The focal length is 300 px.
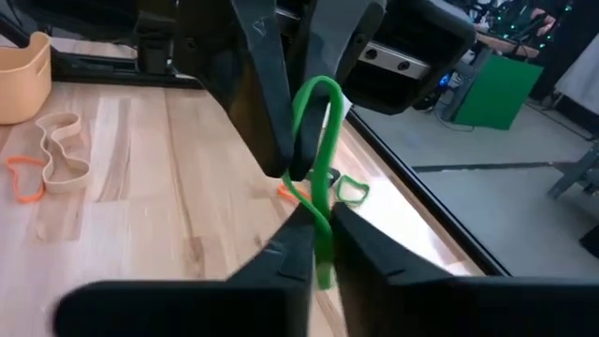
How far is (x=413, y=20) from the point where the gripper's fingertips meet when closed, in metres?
0.10

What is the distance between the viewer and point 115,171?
368 millimetres

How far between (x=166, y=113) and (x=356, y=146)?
0.33 m

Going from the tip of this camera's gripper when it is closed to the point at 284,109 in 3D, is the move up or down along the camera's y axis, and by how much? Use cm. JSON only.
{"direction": "up", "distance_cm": 3.4}

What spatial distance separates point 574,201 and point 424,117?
1.42 metres

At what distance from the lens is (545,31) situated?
3.10 meters

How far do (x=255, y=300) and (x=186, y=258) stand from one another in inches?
11.76

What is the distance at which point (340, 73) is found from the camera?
133 millimetres

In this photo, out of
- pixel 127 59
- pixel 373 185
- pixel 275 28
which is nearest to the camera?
pixel 275 28

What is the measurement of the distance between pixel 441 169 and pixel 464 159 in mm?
400

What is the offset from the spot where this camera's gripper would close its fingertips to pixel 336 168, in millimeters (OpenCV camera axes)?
(53, -17, 382)

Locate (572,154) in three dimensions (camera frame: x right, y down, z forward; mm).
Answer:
(3036, -144, 3304)

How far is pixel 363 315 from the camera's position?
0.07 m

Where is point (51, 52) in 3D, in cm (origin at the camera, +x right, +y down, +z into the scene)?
(-38.5, -18.0, 47.0)

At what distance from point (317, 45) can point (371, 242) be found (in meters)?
0.07

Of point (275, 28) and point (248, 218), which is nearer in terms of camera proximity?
point (275, 28)

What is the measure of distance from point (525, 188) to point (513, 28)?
1610 millimetres

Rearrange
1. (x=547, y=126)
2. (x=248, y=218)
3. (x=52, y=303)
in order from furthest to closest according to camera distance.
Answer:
(x=547, y=126)
(x=248, y=218)
(x=52, y=303)

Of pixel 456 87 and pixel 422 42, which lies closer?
pixel 422 42

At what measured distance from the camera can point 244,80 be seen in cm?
9.2

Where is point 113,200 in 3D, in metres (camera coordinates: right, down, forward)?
(-0.204, 0.036, 0.334)

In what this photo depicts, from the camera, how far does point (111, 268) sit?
0.28m

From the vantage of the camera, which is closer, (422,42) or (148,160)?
(422,42)

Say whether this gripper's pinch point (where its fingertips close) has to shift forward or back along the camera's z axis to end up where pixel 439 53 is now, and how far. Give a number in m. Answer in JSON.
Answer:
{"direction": "forward", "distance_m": 0.042}

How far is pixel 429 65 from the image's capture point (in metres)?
0.15

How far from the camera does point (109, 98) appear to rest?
487mm

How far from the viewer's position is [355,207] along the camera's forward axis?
16.86 inches
